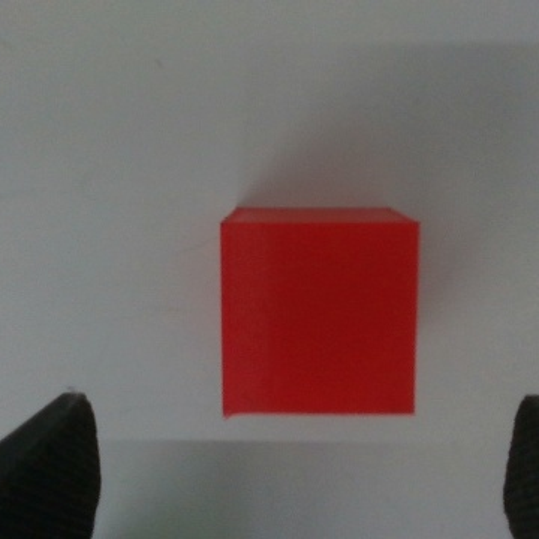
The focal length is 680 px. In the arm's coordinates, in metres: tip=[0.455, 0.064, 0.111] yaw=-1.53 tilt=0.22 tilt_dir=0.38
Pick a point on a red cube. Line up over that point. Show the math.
Red cube: pixel (318, 262)
Where the gripper would land: (305, 361)
Gap right in the picture ≈ 0.003 m
Gap up in the picture ≈ 0.025 m
Picture right, in the arm's axes = (cos(yaw), sin(yaw)) = (cos(-1.53), sin(-1.53)) = (0.041, -0.999)
Picture up, in the arm's axes = (-sin(yaw), cos(yaw)) = (0.999, 0.041)
Move = gap right * picture right + gap up * picture up = 0.003 * (0.041, -0.999) + 0.025 * (0.999, 0.041) = (0.025, -0.002) m
Target = tip + move = (0.455, 0.064) + (0.025, -0.002) = (0.480, 0.062) m
Length of the move = sqrt(0.025^2 + (-0.002)^2) = 0.025 m
Lined up already (within 0.02 m)? 0.025 >= 0.02, so no
